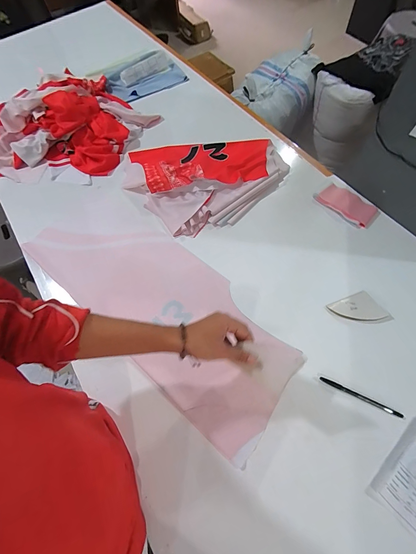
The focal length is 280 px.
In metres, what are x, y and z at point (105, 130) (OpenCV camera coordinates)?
(-0.300, -0.430, 0.820)

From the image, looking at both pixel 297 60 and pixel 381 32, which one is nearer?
pixel 297 60

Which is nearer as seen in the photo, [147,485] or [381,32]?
[147,485]

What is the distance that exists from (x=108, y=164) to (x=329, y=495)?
906 millimetres

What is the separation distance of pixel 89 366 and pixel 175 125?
2.468ft

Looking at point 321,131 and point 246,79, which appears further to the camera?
point 321,131

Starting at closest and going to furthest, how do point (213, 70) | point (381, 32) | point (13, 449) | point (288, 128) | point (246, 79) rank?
point (13, 449), point (246, 79), point (288, 128), point (213, 70), point (381, 32)

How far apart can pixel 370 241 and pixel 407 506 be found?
19.62 inches

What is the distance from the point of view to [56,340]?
0.374 meters

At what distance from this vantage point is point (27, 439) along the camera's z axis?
0.271 metres

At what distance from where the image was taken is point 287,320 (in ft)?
2.162

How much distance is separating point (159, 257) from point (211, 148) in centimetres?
37.1

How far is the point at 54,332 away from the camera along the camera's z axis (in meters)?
0.371

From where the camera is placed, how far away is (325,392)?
0.521 m

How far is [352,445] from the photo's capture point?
48.0 cm

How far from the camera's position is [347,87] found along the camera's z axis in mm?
1080

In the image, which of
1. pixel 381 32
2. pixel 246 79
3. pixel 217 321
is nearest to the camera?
pixel 217 321

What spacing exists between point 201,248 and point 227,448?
16.71 inches

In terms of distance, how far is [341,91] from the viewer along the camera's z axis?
1102mm

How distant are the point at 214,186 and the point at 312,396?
0.528 meters

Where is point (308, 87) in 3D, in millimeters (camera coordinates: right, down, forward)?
(426, -806, 1184)

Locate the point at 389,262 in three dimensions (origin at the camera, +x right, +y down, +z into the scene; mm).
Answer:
(412, -33, 635)

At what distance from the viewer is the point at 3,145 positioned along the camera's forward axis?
2.880 feet
